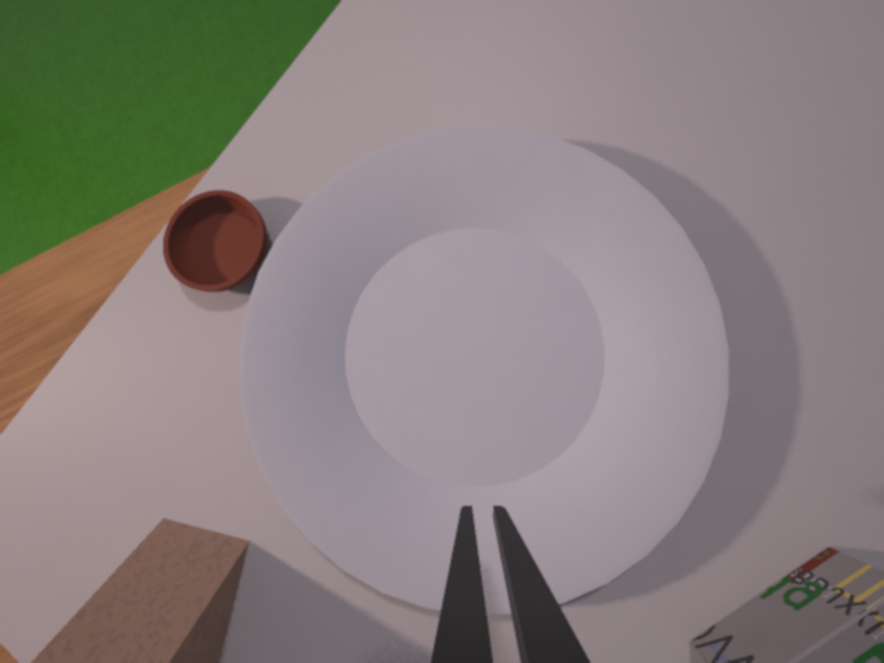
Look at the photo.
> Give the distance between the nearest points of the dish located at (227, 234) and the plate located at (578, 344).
8 millimeters
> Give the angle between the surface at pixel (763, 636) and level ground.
90°
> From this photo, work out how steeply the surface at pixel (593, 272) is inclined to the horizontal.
21°
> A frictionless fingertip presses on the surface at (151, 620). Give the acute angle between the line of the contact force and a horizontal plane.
37°
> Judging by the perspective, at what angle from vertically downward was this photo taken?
10°
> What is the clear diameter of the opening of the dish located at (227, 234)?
46 millimeters
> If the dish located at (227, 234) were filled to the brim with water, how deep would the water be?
9 millimeters
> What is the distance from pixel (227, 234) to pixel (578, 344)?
182 millimeters
